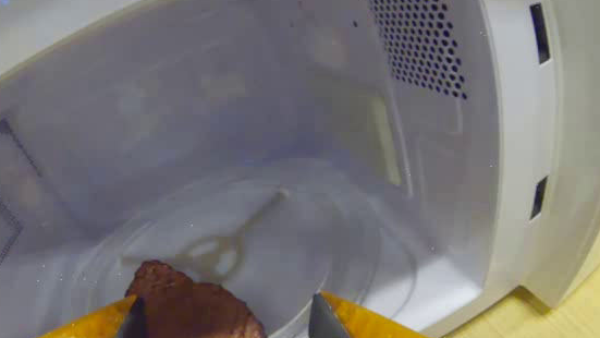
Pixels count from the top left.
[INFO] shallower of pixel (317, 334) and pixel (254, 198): pixel (317, 334)
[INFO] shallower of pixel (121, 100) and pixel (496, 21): pixel (496, 21)
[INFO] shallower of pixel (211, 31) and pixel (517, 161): pixel (517, 161)
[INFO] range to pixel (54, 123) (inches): 12.7
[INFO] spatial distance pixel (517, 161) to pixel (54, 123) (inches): 16.5
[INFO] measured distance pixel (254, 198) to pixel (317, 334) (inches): 7.6
